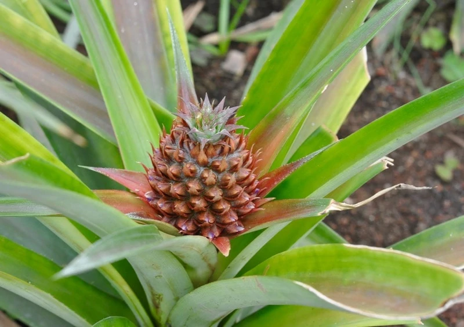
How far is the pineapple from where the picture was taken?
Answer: 0.487 meters
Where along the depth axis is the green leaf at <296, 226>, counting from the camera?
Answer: 0.572 meters
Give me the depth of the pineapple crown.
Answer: 0.485 meters
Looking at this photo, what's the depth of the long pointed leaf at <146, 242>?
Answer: 0.404 meters
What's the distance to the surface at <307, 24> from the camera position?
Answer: 0.549 meters
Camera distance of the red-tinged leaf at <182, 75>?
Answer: 0.523 meters
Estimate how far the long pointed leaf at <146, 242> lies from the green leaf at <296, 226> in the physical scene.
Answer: 0.200 meters
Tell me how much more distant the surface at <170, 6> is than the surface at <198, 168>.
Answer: 0.139 meters
